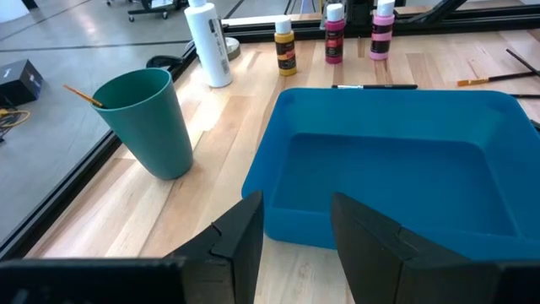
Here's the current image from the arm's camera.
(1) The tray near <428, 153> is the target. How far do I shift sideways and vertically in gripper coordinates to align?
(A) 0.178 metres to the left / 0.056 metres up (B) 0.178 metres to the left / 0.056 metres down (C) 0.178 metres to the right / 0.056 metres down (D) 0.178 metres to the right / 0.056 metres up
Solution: (C) 0.178 metres to the right / 0.056 metres down
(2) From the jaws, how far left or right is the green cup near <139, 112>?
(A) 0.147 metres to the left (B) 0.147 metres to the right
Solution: (A) 0.147 metres to the left
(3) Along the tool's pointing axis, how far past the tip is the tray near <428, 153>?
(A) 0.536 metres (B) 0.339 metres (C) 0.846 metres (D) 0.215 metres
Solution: (D) 0.215 metres
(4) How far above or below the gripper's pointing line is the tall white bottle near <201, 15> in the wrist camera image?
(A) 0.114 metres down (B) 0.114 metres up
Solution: (B) 0.114 metres up
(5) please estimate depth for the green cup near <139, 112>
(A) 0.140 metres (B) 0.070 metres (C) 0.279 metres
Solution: (C) 0.279 metres
